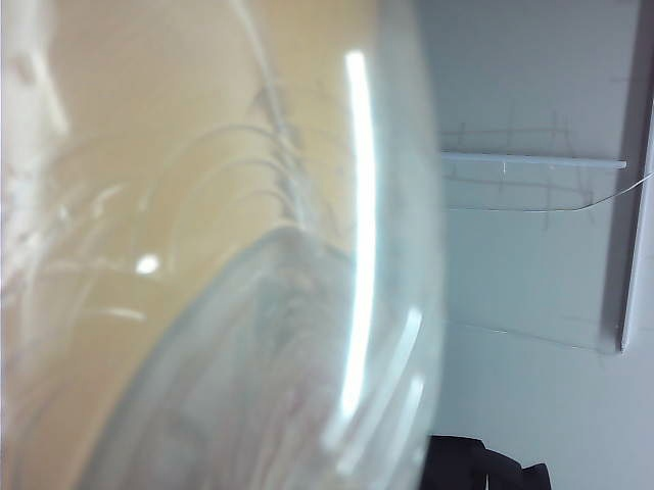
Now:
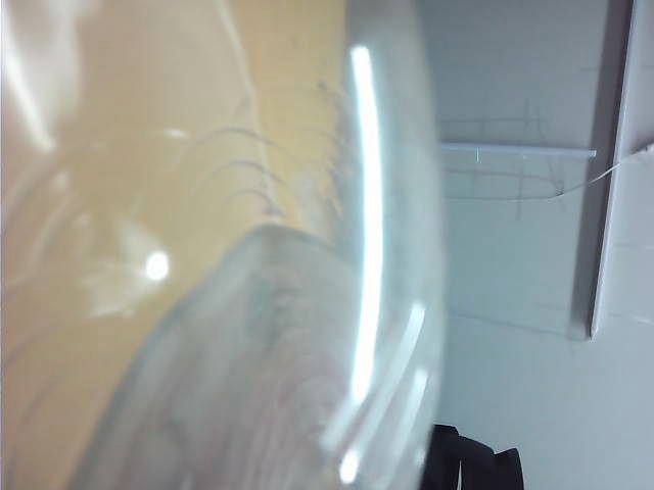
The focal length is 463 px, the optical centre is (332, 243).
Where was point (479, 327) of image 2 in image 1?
[506, 339]
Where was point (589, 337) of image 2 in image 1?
[619, 351]
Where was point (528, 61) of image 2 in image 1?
[556, 72]
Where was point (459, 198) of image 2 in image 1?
[485, 209]
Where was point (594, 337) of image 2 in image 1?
[625, 351]
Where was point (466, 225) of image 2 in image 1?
[492, 236]
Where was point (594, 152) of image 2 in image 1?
[624, 163]
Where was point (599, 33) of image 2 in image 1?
[628, 43]
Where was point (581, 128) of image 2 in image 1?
[611, 138]
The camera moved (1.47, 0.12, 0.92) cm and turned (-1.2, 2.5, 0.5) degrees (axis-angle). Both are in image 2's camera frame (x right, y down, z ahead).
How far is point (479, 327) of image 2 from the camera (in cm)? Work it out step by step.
Match in image 1: (506, 339)
Lens distortion: small
Without the rotation = (506, 339) rotated by (1.2, -2.5, -0.5) degrees = (483, 326)
Parallax in x = 483 − 479 = 4 px, too small to triangulate
Depth ≈ 173.3 cm
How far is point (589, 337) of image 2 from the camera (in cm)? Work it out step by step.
Match in image 1: (619, 351)
Lens distortion: small
Without the rotation = (619, 351) rotated by (1.2, -2.5, -0.5) degrees = (591, 336)
Parallax in x = 591 − 589 = 2 px, too small to triangulate
Depth ≈ 164.3 cm
